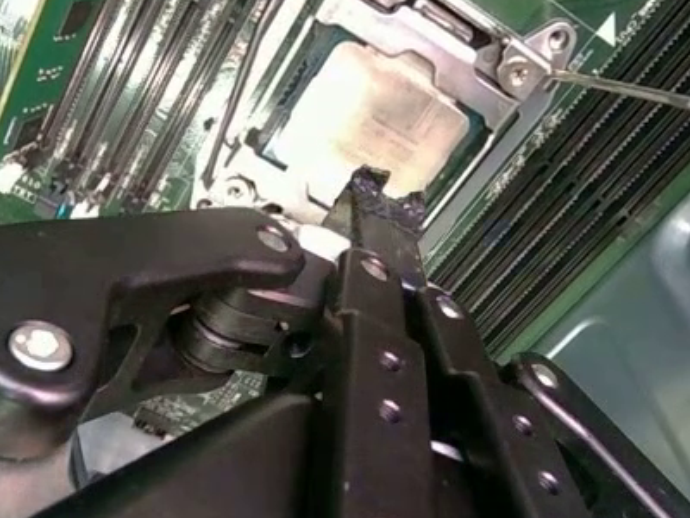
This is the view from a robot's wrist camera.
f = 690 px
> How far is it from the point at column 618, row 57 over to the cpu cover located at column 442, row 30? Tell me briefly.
0.049 metres
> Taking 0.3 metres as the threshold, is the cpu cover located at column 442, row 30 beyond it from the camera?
no
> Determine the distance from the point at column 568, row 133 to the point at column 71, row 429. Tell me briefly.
Around 0.163 metres, point to point.
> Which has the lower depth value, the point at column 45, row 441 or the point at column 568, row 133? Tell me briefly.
The point at column 45, row 441.
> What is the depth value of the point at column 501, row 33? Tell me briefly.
That's 0.178 metres.
